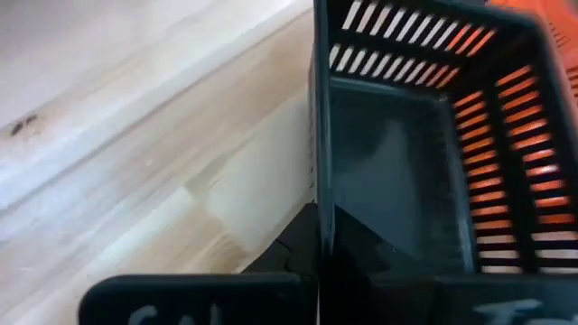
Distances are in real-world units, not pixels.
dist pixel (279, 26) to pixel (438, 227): 148 millimeters
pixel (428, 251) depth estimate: 155 millimeters
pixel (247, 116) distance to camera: 152 millimeters
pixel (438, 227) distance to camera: 160 millimeters
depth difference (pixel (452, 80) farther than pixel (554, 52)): 41 millimeters
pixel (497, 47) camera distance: 149 millimeters
